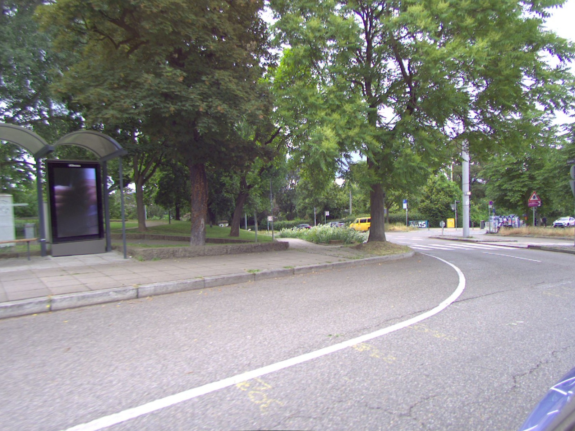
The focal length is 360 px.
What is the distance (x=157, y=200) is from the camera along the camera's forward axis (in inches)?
937

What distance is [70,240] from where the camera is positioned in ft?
28.8

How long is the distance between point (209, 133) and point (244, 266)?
125 inches

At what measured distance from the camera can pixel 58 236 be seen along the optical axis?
8.57 metres

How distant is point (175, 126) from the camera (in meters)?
8.36

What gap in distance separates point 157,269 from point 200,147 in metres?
4.07

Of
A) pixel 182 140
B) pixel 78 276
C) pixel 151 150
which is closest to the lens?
pixel 78 276

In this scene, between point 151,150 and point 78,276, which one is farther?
point 151,150

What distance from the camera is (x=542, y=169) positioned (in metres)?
26.1

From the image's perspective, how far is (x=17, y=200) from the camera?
326 inches

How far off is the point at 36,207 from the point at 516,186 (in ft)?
100

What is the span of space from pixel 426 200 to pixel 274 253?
39.7 metres

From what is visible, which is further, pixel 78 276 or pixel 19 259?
pixel 19 259

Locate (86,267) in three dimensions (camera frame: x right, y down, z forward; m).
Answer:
(-4.11, 1.02, 7.15)

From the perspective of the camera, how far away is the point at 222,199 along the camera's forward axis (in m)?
23.2

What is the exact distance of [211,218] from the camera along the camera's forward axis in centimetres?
3959

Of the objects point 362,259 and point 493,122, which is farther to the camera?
point 493,122

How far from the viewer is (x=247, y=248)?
34.4ft

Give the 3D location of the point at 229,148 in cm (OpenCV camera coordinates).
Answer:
(-184, -203, 1115)

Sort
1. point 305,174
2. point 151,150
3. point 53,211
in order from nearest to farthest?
point 53,211, point 151,150, point 305,174

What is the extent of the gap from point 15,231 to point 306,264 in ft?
23.5

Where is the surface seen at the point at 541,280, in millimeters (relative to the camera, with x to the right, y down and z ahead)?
(5466, 1342, 7886)

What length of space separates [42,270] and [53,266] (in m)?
0.52
